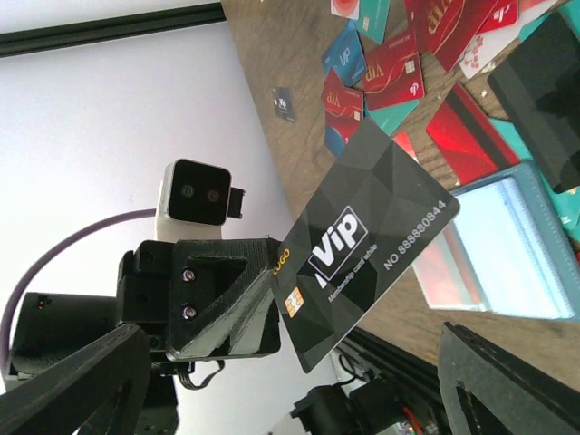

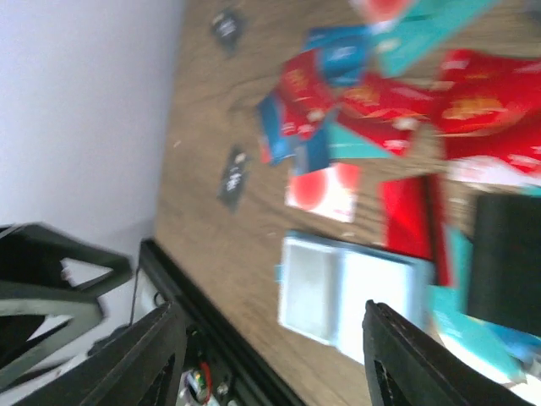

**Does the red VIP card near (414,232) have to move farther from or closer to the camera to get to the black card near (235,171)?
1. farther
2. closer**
1.

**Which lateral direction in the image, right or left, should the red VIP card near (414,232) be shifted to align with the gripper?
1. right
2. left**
2.

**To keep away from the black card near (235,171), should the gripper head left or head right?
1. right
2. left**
1.

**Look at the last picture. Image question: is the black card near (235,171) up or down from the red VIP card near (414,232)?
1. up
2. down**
1.

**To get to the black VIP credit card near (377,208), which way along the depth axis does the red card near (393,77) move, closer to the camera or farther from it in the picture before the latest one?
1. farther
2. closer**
2.

